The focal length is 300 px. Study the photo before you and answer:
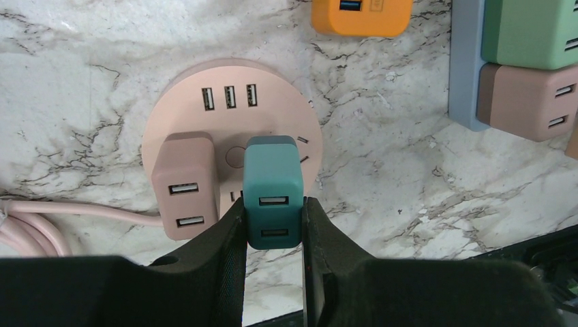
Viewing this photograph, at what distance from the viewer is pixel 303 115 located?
17.7cm

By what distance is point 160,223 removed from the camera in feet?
0.703

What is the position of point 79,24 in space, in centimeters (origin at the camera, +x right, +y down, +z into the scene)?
(-11.4, -7.7, 15.7)

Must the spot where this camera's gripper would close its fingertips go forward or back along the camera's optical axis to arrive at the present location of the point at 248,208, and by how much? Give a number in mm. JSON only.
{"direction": "back", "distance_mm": 25}

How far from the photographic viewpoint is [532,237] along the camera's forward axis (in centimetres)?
33.2

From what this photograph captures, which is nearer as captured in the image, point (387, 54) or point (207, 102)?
point (207, 102)

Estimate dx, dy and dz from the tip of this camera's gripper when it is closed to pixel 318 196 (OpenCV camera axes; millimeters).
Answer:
(29, 5, 92)

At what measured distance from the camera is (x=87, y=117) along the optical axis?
0.178 metres

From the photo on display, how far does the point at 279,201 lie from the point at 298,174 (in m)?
0.014

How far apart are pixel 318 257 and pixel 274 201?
0.054 m

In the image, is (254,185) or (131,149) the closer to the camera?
(254,185)

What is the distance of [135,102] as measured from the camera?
0.180 meters

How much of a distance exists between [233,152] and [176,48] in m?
0.069

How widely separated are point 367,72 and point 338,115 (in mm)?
35

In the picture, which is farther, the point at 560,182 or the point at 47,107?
the point at 560,182

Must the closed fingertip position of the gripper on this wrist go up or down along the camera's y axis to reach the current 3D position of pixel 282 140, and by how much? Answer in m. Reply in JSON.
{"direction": "up", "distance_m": 0.032}

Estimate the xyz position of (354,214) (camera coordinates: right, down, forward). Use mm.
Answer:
(54, 41, 258)

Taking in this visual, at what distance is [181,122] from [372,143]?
141 millimetres

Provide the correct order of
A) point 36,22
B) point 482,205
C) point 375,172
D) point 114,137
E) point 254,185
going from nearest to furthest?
1. point 254,185
2. point 36,22
3. point 114,137
4. point 375,172
5. point 482,205

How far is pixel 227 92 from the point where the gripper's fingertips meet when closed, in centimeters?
6.7

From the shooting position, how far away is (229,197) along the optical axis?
0.623 feet

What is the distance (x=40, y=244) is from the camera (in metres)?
0.188

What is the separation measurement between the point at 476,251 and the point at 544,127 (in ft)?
0.663

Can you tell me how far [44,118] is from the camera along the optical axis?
0.173 meters

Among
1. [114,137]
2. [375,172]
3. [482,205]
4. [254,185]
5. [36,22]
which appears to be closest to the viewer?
[254,185]

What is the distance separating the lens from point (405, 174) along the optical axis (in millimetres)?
252

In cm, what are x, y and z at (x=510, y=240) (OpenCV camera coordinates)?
(24.3, 8.2, 32.5)
